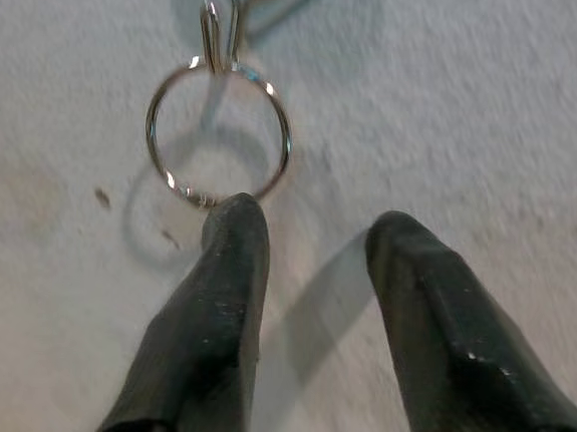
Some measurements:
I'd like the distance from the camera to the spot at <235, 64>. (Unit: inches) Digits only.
4.4
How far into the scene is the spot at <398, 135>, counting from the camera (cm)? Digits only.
10.0
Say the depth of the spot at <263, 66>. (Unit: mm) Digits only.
108
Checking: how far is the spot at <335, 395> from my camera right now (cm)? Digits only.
13.0
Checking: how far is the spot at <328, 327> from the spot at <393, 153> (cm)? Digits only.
5.8
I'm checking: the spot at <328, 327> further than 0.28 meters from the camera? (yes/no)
no
